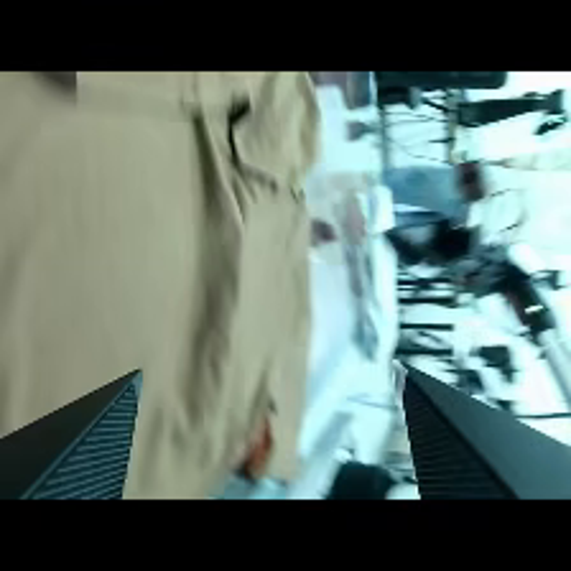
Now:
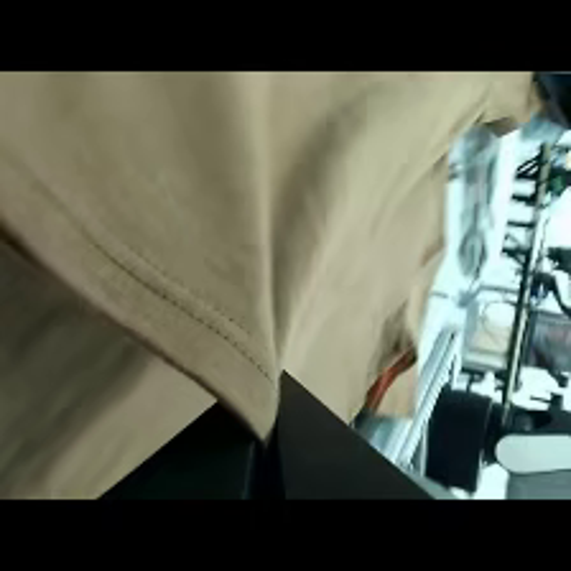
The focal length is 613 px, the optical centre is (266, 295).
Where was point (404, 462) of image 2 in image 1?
hidden
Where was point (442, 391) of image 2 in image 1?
[344, 466]
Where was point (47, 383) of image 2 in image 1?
out of view
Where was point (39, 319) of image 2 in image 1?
out of view
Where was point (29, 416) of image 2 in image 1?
out of view
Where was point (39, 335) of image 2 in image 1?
out of view
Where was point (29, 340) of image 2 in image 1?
out of view
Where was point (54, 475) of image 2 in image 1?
out of view
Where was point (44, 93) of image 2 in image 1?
out of view
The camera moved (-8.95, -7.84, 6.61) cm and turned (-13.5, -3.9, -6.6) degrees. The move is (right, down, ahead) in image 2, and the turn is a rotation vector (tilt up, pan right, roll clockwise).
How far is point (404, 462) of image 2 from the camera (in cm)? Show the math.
In image 1: hidden, so can't triangulate
Estimated depth ≈ 73.3 cm
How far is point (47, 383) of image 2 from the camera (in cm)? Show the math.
In image 1: out of view, so can't triangulate
Estimated depth ≈ 19.6 cm
